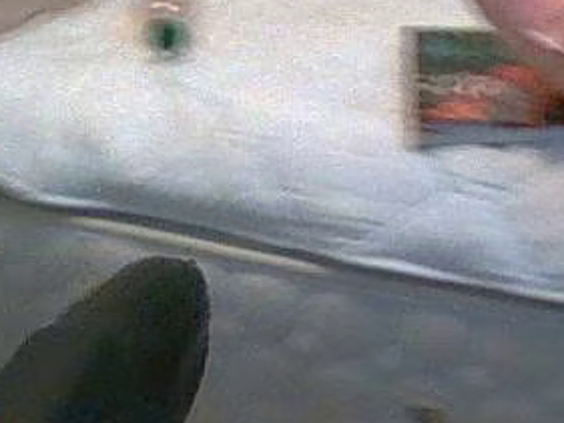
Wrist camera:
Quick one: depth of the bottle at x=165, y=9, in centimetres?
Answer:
That's 82.0 cm.
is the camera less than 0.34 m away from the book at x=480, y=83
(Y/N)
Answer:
N.
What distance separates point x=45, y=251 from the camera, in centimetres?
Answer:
It's about 76.3 cm away.
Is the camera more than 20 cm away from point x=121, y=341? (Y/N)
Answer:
N.
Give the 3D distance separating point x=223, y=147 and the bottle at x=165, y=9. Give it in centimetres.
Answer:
Roughly 21.1 cm in a straight line.
